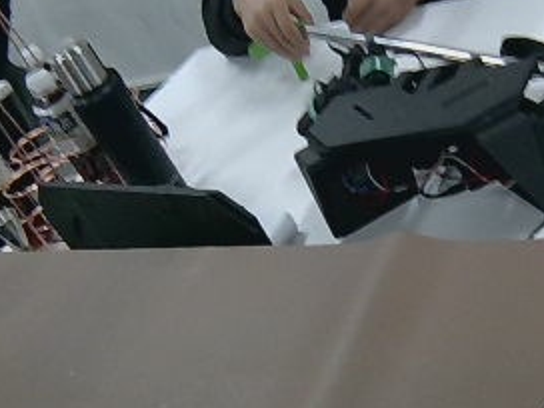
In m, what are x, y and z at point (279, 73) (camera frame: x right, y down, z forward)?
(0.014, -0.215, 1.575)

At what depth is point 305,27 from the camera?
139.8 centimetres

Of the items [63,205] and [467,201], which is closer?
[467,201]

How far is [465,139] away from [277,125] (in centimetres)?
54.1

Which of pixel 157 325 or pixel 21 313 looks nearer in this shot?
pixel 157 325

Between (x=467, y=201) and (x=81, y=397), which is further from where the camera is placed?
(x=467, y=201)

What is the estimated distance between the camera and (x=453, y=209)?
1011 millimetres

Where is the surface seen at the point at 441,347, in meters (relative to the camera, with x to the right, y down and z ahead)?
(0.125, 0.106, 0.676)

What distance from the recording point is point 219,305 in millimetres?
869

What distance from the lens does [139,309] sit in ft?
3.05

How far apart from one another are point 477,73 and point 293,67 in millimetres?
635

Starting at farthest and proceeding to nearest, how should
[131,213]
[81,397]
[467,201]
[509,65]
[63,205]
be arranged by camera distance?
[63,205]
[131,213]
[467,201]
[509,65]
[81,397]

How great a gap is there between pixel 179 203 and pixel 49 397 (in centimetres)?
24.4

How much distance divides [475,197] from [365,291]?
0.942 feet

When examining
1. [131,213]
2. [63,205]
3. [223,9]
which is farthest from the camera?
[223,9]

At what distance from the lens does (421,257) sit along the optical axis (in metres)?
0.78

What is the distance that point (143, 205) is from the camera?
1.06 meters

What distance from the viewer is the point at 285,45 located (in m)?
1.41

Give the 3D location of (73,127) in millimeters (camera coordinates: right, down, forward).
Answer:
(-270, -103, 1346)

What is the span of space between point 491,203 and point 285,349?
33.8 centimetres

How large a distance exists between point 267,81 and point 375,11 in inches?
8.37

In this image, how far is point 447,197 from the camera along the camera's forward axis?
3.399 ft

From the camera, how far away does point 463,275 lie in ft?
2.40
